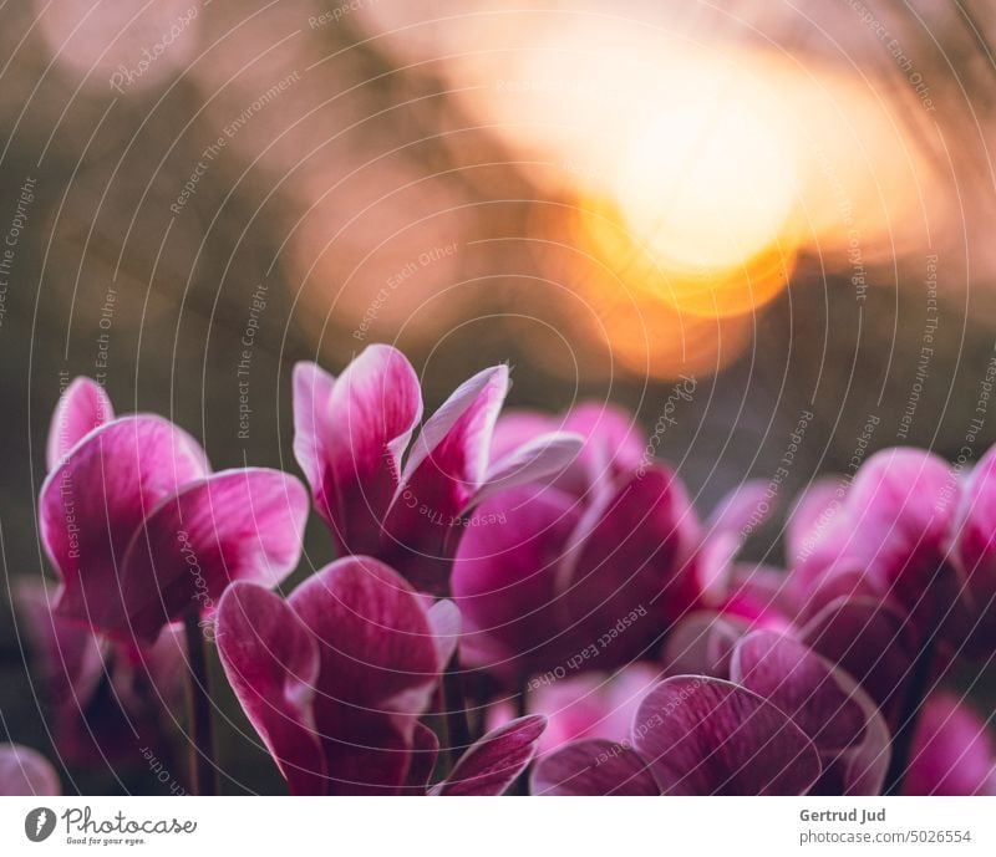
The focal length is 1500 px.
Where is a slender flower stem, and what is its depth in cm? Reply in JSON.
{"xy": [198, 709], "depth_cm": 22.5}
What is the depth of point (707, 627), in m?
0.228
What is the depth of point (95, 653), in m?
0.223
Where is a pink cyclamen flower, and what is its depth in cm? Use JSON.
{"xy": [737, 733], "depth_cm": 22.4}
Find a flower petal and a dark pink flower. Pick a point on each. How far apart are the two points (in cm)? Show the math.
Flower petal: pixel (369, 671), depth ≈ 21.5 cm
Dark pink flower: pixel (355, 685), depth ≈ 21.6 cm
Offset across the image ≈ 0.3 cm
Depth offset = 21.6 - 21.5 = 0.1 cm
Straight-line distance = √(offset across the image² + depth offset²) = √(0.3² + 0.1²) = 0.3 cm
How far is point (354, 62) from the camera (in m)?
0.231
